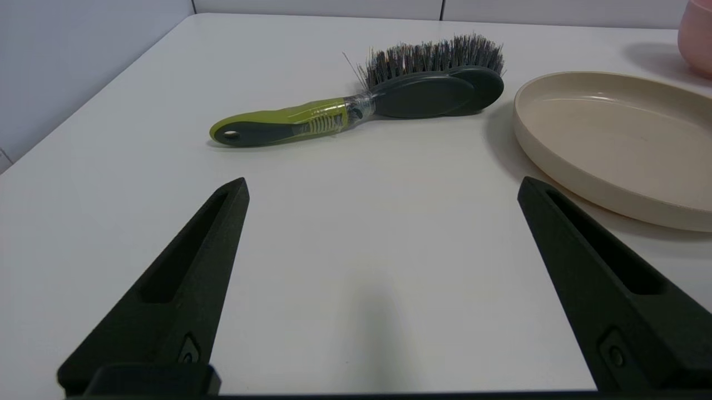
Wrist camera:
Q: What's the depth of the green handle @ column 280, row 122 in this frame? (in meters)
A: 0.300 meters
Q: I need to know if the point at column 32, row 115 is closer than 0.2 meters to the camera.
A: no
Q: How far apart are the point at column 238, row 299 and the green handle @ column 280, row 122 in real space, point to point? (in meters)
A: 0.156 meters
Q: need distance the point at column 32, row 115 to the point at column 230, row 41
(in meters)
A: 0.263 meters
